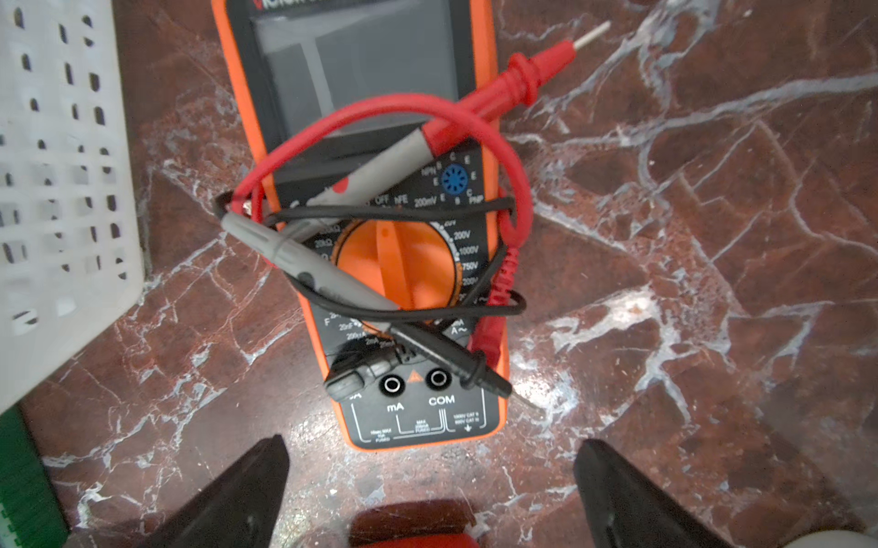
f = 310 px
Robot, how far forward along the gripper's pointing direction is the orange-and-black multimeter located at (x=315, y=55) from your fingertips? 4.6 centimeters
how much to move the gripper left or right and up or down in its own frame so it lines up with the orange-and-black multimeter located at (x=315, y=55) 3.4 centimeters left, 10.1 centimeters up
